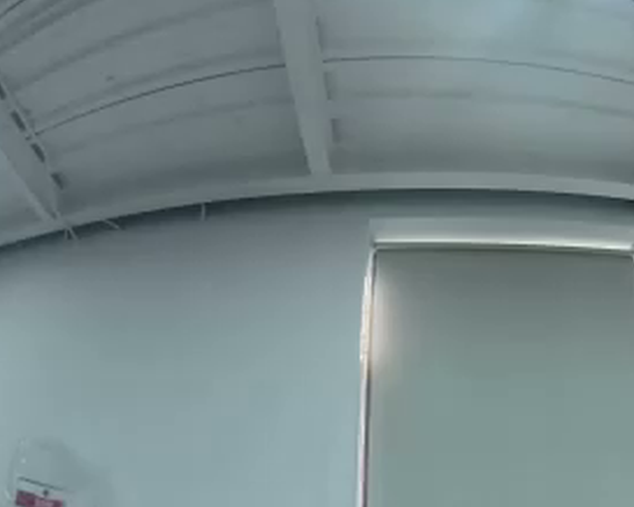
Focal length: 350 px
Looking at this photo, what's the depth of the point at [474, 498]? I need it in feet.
Roughly 3.1 ft.

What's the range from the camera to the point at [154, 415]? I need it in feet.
Roughly 4.4 ft.

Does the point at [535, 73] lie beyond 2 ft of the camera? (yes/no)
Yes.

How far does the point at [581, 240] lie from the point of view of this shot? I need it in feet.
Roughly 5.3 ft.

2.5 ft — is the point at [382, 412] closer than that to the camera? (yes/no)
No.

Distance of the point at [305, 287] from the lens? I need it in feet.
Roughly 5.3 ft.

